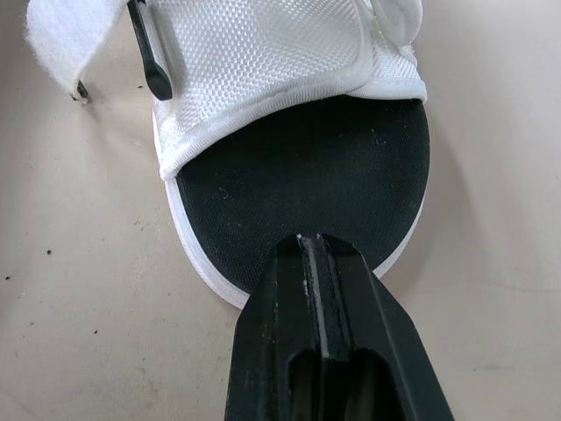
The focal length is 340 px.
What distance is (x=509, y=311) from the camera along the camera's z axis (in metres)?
0.125

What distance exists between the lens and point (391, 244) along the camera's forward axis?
0.350ft

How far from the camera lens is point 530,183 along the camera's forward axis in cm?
15.5

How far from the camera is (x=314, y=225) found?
0.335 feet

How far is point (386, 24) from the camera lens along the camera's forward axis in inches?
4.39

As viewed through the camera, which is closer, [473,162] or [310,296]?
[310,296]

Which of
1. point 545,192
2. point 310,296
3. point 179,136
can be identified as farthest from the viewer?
point 545,192

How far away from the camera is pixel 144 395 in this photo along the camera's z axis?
0.101m

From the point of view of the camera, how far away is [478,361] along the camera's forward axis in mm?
116

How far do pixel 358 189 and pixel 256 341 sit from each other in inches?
2.58

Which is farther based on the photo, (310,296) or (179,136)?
(179,136)

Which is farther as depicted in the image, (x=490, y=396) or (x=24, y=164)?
(x=24, y=164)

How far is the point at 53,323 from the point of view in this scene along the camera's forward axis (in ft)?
0.356

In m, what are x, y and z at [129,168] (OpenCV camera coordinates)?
(-0.061, -0.017, 0.137)

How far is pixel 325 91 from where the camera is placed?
9.7 cm

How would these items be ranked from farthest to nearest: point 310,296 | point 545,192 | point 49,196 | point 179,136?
point 545,192, point 49,196, point 179,136, point 310,296

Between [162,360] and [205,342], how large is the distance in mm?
14

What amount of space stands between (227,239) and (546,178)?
0.153 m

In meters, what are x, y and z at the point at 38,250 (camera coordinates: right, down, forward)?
(-0.085, 0.014, 0.119)

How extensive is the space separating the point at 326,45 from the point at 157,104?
53mm

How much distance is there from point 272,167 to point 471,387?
0.318 feet

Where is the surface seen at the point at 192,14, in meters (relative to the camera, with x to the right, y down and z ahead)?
(-0.025, -0.055, 0.095)

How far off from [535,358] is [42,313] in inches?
6.62
